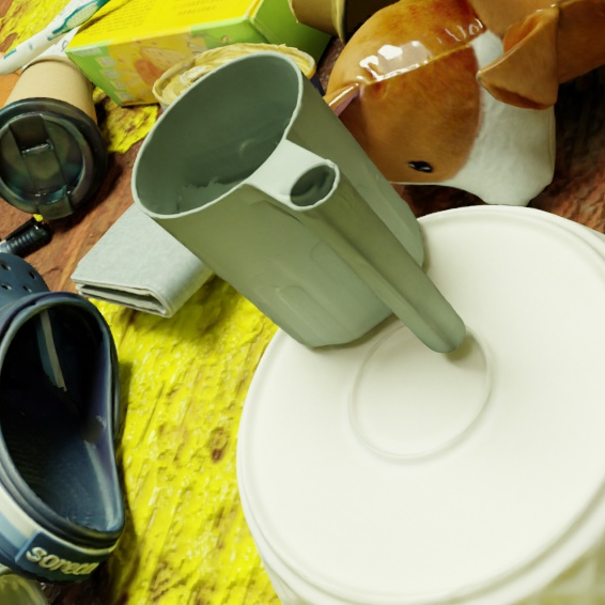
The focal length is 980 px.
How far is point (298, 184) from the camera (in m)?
0.354
